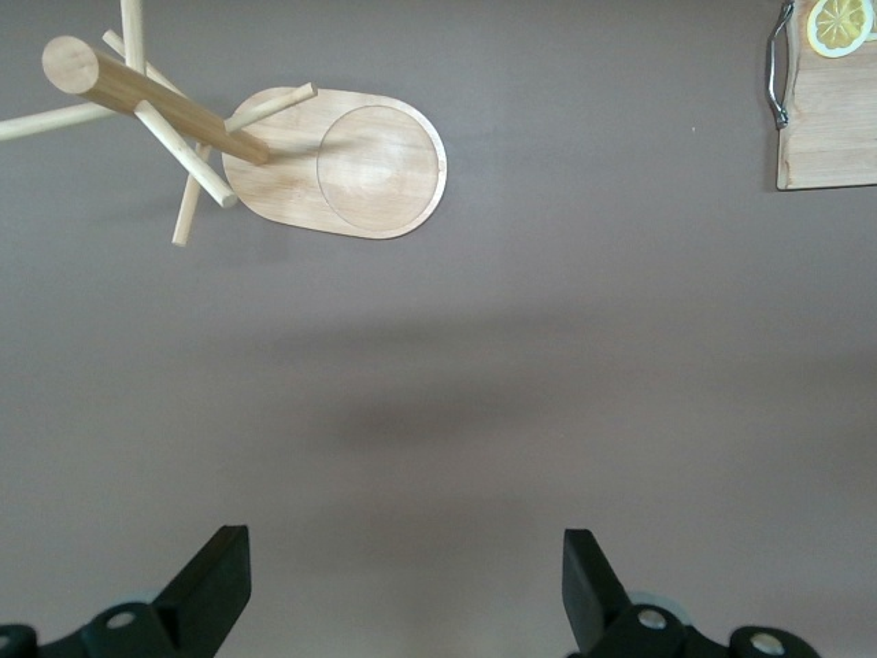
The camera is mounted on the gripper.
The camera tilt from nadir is 11°.
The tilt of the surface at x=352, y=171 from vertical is 89°.
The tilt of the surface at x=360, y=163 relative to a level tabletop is 1°.
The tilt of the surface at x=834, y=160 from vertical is 88°.
